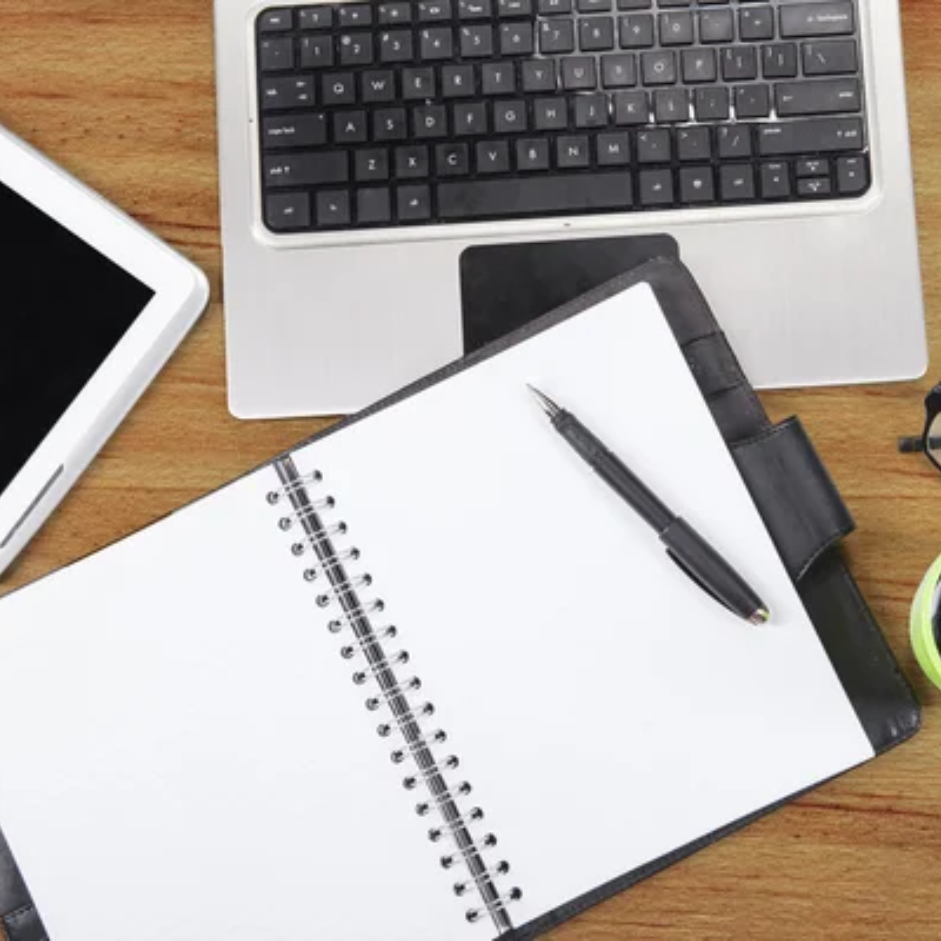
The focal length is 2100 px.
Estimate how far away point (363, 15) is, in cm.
94.6
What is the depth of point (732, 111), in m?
0.94
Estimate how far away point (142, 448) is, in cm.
95.3
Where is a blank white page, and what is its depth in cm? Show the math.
Location: (586, 608)
Edge pixels: (469, 372), (695, 833)
Apparent size = √((695 − 469)² + (833 − 372)²) = 513 px
Actual size ≈ 22.5 cm
Distance = focal length × actual size / apparent size = 2100 × 22.5 / 513 = 92.1 cm
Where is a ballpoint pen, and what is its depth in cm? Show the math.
Location: (659, 518)
Edge pixels: (528, 386), (763, 622)
Apparent size = √((763 − 528)² + (622 − 386)²) = 333 px
Actual size ≈ 14.4 cm
Distance = focal length × actual size / apparent size = 2100 × 14.4 / 333 = 90.8 cm
